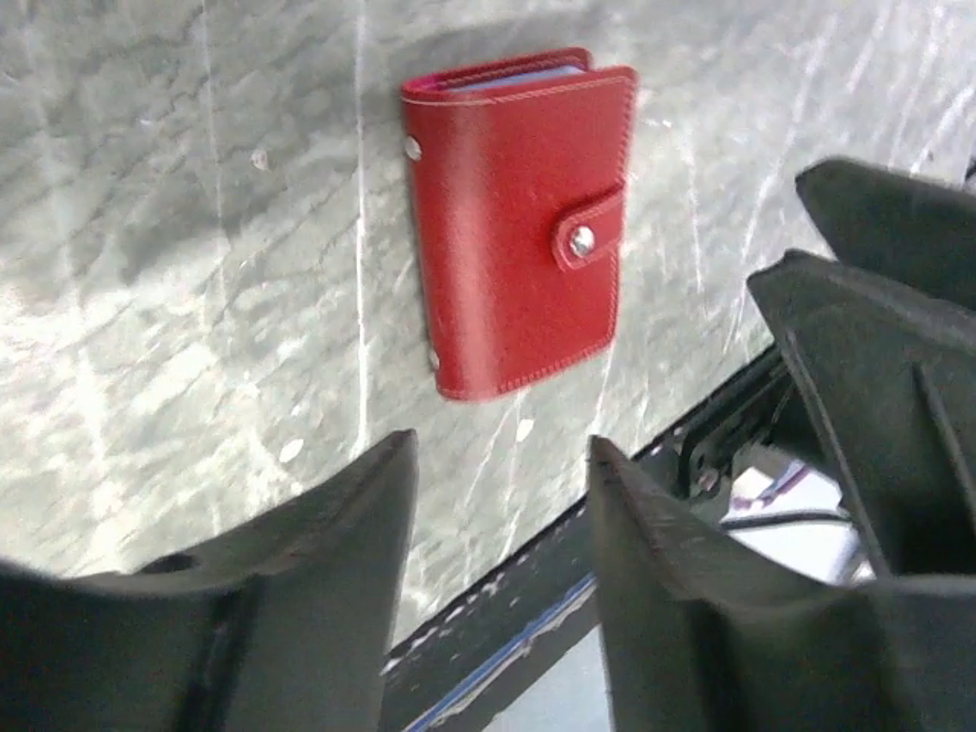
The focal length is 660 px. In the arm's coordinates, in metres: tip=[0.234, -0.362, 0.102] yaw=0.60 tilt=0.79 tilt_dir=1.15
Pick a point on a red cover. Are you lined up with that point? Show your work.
Red cover: at (517, 148)
Where the gripper would land if lowered vertically: (329, 321)
Gap right in the image ≈ 0.052 m
Gap up in the image ≈ 0.050 m
Image right, in the arm's axes = (cos(yaw), sin(yaw)) = (cos(0.60), sin(0.60)) = (0.825, 0.565)
Image up, in the arm's axes = (-sin(yaw), cos(yaw)) = (-0.565, 0.825)
Move = gap right × image right + gap up × image up = 0.052 × (0.825, 0.565) + 0.050 × (-0.565, 0.825) = (0.015, 0.071) m
Goal = tip + move = (0.234, -0.362) + (0.015, 0.071) = (0.249, -0.291) m
Length of the move = √(0.015² + 0.071²) = 0.073 m
Lined up (within 0.02 m)? 0.073 ≥ 0.02, so no
